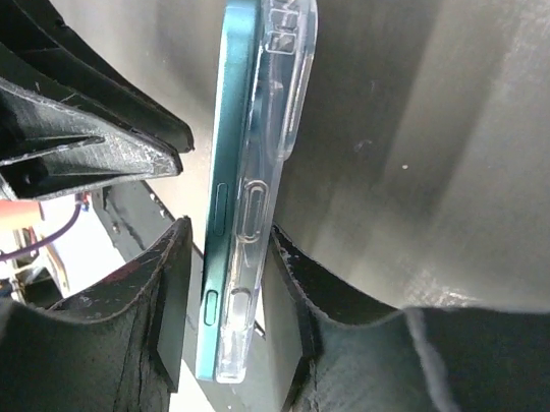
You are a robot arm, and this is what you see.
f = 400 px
Is the fingertip distance to the teal phone at (234,168) shorter than 3.5 inches?
Answer:
Yes.
